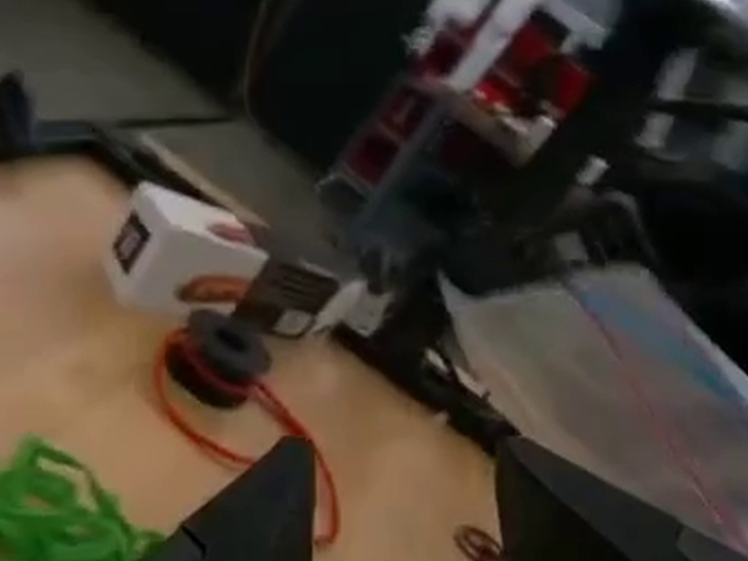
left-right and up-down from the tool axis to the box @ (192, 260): left: 12 cm / down: 6 cm
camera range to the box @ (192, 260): 51 cm
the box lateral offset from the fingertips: left: 12 cm
